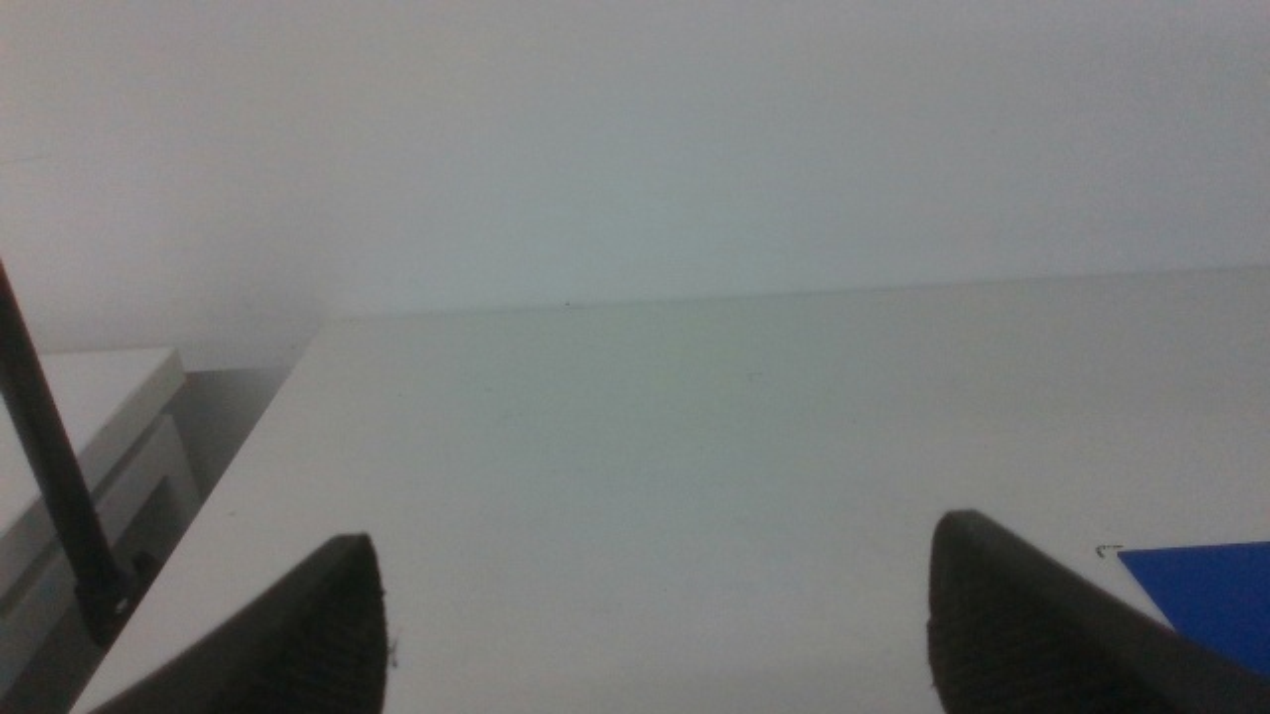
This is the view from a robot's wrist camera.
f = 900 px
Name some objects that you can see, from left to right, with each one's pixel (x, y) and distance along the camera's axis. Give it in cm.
1. black metal pole: [106, 594]; 44.2 cm
2. white cabinet: [135, 467]; 55.9 cm
3. blue mat: [1217, 597]; 35.2 cm

